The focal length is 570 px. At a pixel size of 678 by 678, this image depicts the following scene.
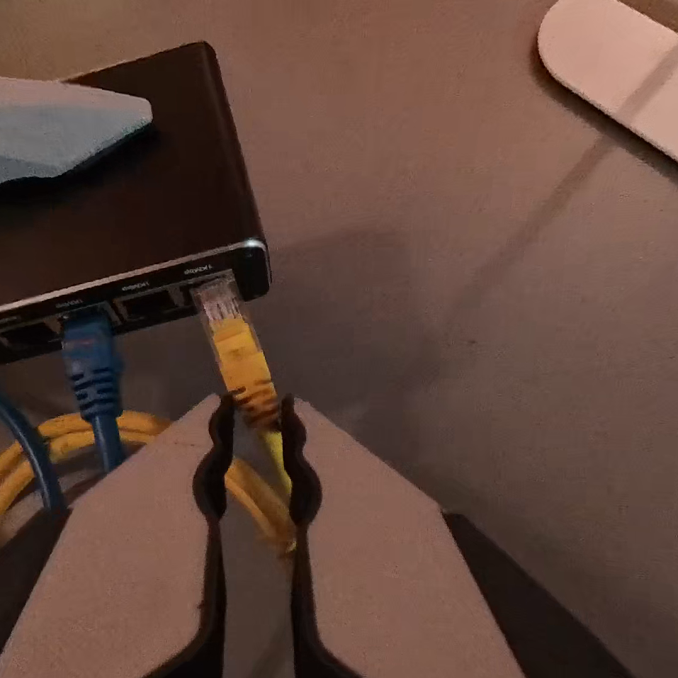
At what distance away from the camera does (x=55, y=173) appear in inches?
5.64

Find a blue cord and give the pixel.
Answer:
(92, 358)

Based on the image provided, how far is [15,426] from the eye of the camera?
185 millimetres

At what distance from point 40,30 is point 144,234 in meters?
0.215

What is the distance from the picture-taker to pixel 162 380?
0.211m

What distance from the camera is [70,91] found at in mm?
142

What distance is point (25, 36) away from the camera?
0.289 m

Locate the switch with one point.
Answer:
[110, 218]

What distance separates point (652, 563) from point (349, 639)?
0.157 metres

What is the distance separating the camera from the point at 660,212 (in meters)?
0.246

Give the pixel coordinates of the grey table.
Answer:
(537,438)

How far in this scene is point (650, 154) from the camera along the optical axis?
25.8 centimetres

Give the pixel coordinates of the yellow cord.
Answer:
(241, 351)

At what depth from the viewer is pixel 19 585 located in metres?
0.069

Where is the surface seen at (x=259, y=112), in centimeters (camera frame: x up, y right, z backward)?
(9.3, -3.7, -26.9)

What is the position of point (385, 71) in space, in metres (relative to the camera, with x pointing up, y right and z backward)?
(0.109, 0.016, -0.278)
